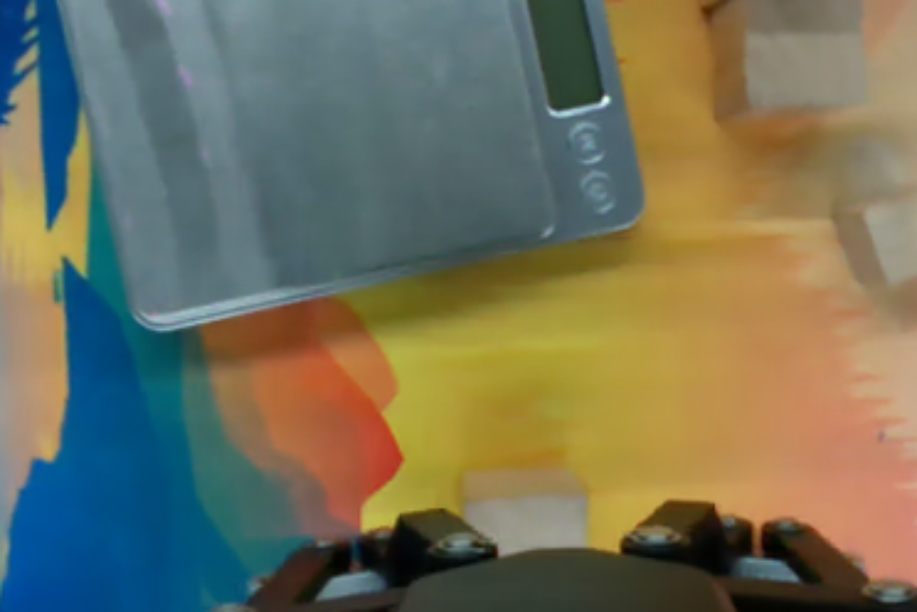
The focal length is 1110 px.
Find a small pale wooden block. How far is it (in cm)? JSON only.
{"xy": [790, 25], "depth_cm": 26.7}
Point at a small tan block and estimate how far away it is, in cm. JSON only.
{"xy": [893, 233], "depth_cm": 28.6}
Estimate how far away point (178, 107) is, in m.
0.263
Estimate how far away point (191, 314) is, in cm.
26.4
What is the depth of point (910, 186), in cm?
30.0
